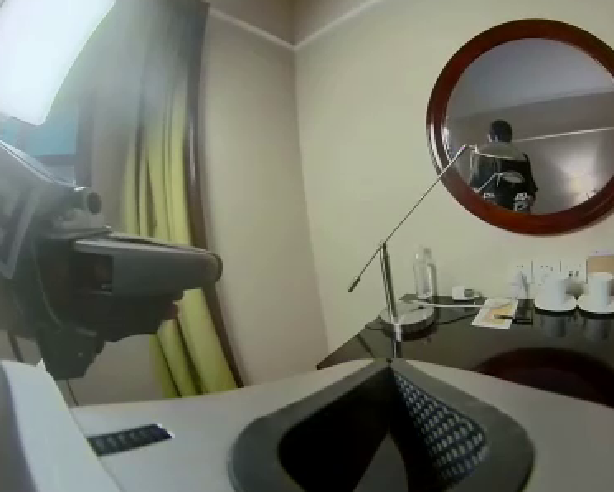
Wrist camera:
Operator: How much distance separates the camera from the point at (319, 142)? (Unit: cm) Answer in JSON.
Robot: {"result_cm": 127.3}
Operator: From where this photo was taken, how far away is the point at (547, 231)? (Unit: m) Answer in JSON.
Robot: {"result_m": 0.565}
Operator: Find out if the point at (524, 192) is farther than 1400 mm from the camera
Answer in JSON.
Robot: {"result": false}
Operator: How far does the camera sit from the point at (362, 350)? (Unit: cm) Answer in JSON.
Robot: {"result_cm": 67.8}
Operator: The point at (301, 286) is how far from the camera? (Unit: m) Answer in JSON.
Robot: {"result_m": 1.369}
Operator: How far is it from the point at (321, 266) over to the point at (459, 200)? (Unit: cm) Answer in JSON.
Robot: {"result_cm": 83.3}
